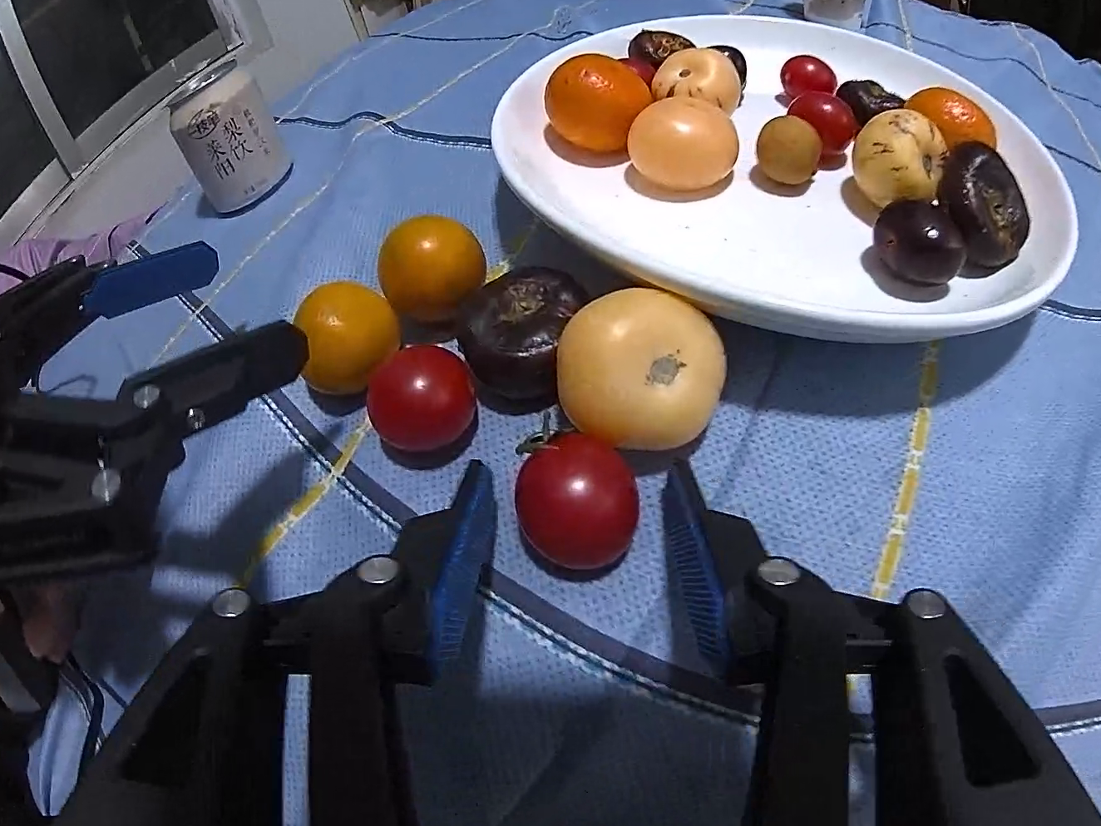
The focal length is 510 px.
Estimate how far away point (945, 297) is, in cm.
14.0
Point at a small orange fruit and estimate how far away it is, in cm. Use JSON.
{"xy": [594, 95], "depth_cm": 18.8}
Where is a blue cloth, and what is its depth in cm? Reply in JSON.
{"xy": [589, 692], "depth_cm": 10.0}
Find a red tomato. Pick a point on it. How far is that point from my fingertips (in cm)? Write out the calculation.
Where the fingertips would meet: pixel (586, 486), depth ≈ 12.9 cm
Red tomato: pixel (418, 399), depth ≈ 13.3 cm
Ahead = object depth - fingertip depth = 13.3 - 12.9 = 0.4 cm
Right of the fingertips ≈ -4.5 cm
Down from the fingertips ≈ -2.2 cm
Straight-line distance = sqrt(ahead^2 + right^2 + down^2) = sqrt(0.4^2 + (-4.5)^2 + (-2.2)^2) = 5.0 cm
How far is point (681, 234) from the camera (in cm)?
17.6
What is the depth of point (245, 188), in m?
0.26
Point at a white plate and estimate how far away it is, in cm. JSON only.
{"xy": [769, 260], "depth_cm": 16.4}
